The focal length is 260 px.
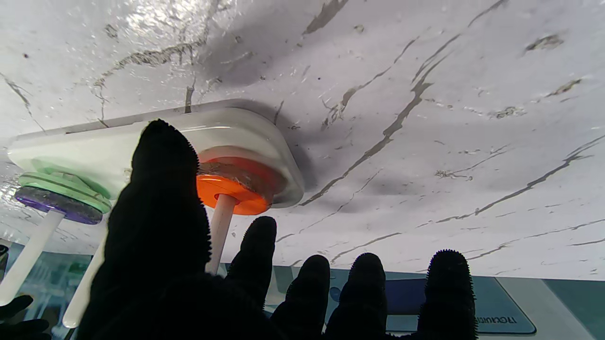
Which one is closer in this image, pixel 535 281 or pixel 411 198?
pixel 411 198

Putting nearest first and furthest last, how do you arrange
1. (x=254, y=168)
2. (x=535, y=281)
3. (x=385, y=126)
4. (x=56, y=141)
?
1. (x=385, y=126)
2. (x=254, y=168)
3. (x=56, y=141)
4. (x=535, y=281)

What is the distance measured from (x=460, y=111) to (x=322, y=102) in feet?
0.179

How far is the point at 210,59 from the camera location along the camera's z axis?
100 mm

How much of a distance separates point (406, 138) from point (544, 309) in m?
0.462

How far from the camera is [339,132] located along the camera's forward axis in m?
0.123

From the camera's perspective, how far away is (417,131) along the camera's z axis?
114 mm

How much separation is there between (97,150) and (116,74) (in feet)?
0.207

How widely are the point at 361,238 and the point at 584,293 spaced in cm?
40.4

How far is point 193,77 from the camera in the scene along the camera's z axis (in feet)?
0.359

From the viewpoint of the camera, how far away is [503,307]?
0.395 meters

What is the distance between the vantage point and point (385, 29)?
0.081 m

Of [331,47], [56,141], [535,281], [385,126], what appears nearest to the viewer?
[331,47]

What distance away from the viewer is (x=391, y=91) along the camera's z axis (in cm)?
10.0

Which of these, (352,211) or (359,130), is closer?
(359,130)

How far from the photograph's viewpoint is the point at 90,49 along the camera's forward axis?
0.105 m

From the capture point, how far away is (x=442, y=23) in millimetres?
77

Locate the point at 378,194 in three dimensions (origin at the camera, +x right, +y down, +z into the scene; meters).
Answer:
(0.054, 0.010, 0.163)

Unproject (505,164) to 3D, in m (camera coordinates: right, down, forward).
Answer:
(0.102, -0.006, 0.122)

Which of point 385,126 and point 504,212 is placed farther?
point 504,212

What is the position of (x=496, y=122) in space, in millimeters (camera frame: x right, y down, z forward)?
(82, -22, 103)

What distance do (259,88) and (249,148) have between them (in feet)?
0.096

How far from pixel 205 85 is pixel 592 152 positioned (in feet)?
0.553
